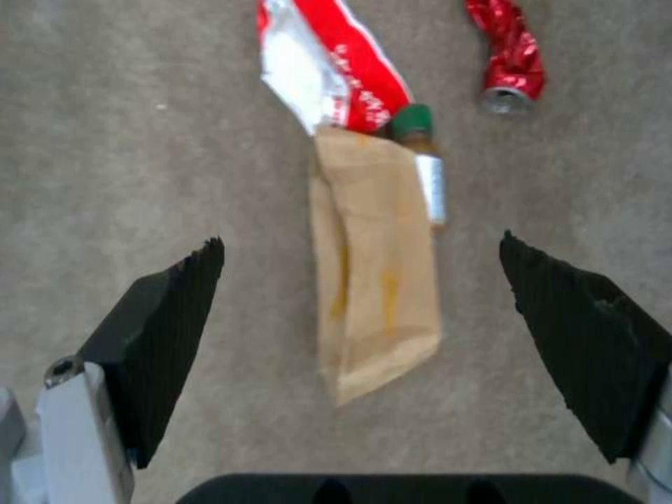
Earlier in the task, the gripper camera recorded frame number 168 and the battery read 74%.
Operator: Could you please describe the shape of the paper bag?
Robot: The paper bag is a long, roughly rectangular shape with slanted ends.
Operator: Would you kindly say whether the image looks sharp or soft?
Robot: The image looks somewhat soft, with little fine detail.
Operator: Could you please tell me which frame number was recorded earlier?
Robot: Frame number 168
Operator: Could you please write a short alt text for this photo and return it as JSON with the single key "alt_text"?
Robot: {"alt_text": "A stained brown paper bag, a red and white wrapper, a green-capped bottle and a crushed red can on a grey-brown floor, with black gripper fingers on either side."}
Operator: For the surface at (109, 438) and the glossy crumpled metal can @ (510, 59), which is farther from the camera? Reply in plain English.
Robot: Of the pair the surface at (109, 438) and the glossy crumpled metal can @ (510, 59), the one farther out is the glossy crumpled metal can @ (510, 59).
